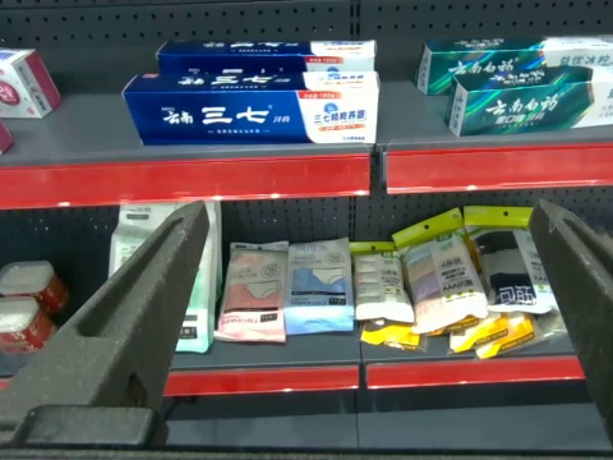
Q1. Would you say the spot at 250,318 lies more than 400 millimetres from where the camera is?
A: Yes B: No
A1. A

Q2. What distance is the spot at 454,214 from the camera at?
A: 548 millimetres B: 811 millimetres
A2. B

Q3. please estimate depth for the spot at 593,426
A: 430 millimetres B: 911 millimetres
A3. B

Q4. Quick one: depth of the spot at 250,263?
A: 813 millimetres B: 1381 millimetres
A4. A

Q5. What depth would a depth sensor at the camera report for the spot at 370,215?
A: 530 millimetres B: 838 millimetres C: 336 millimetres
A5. B

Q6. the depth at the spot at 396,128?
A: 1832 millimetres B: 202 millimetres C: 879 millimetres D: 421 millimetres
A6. D

